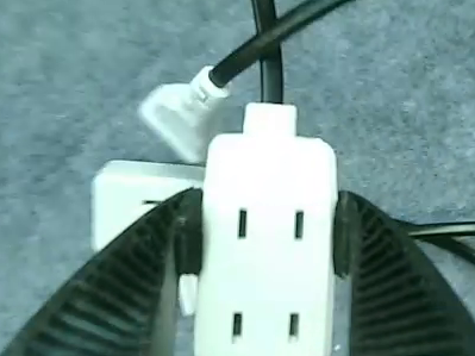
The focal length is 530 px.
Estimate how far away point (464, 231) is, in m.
0.193
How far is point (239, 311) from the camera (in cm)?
12.0
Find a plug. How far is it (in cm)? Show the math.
Location: (270, 182)
Edges: (204, 233), (331, 239)
Span in the image = √((331 − 204)² + (239 − 233)²) = 127 px
True span ≈ 2.9 cm
Depth = focal length × true span ÷ span in the image = 530 × 2.9 ÷ 127 = 12.1 cm
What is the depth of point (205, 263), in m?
0.120
